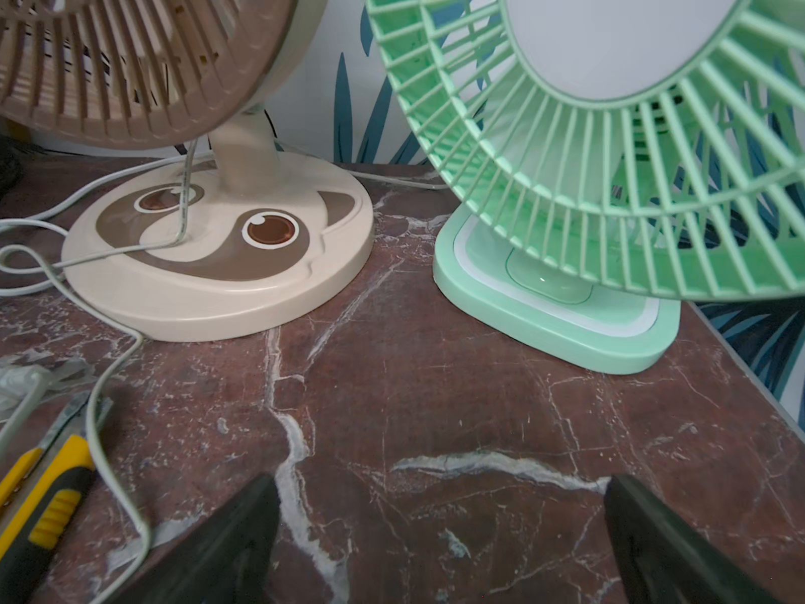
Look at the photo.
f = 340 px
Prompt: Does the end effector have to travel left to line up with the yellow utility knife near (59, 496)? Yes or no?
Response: yes

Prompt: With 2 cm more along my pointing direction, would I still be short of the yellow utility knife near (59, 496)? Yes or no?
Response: yes

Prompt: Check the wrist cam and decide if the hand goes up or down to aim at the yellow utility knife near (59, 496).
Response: down

